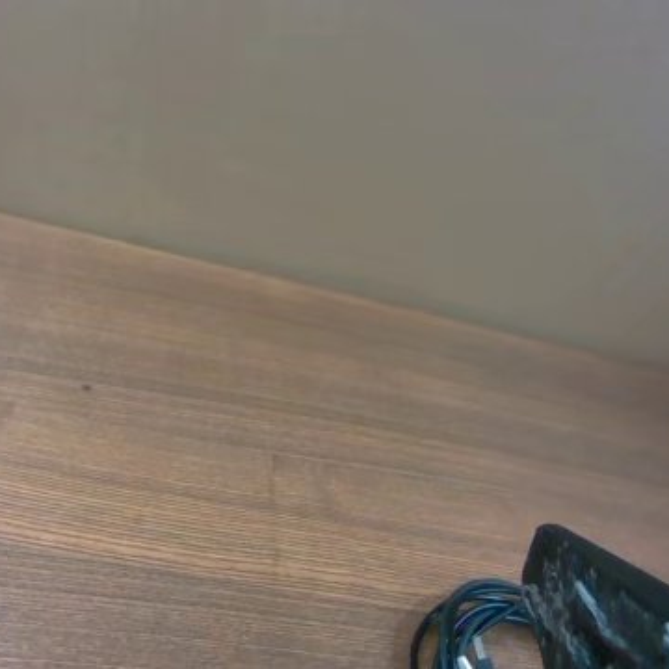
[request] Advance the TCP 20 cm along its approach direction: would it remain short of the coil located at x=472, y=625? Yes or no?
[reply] No.
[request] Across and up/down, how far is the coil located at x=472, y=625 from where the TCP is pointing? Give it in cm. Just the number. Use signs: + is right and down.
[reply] [11.3, 18.7]
